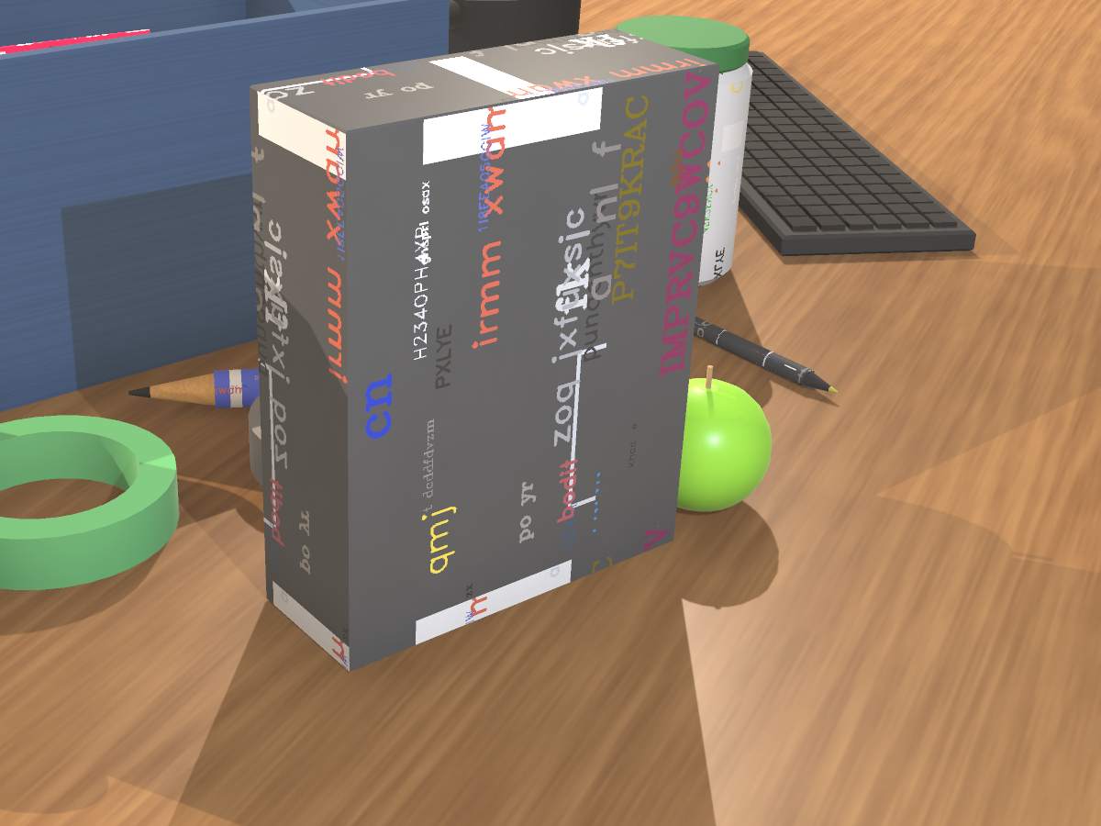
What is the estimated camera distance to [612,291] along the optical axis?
635 millimetres

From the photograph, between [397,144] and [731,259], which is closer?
[397,144]

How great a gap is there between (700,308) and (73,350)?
0.352 metres

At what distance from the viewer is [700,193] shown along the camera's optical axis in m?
0.645

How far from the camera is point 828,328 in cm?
93.7

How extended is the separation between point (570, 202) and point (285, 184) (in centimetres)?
10.5

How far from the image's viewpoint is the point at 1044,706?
627 mm

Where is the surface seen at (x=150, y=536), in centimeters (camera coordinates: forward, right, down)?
(68.5, -16.6, 5.1)

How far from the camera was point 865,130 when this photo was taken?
4.204 ft

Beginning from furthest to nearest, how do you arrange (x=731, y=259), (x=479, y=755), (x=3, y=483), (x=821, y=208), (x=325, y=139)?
(x=821, y=208) > (x=731, y=259) > (x=3, y=483) > (x=479, y=755) > (x=325, y=139)

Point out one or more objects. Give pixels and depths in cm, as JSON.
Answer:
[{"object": "keyboard", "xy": [830, 181], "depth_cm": 112.1}, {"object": "pen", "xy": [760, 356], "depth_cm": 88.0}]

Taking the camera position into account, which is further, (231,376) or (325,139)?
(231,376)

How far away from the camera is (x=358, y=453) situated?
58.4cm

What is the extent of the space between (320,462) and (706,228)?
1.372 ft

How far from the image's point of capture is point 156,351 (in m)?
0.844

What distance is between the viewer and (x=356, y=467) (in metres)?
0.586

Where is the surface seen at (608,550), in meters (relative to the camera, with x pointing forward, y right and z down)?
(0.694, 0.025, 0.058)

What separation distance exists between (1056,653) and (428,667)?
25.1 centimetres
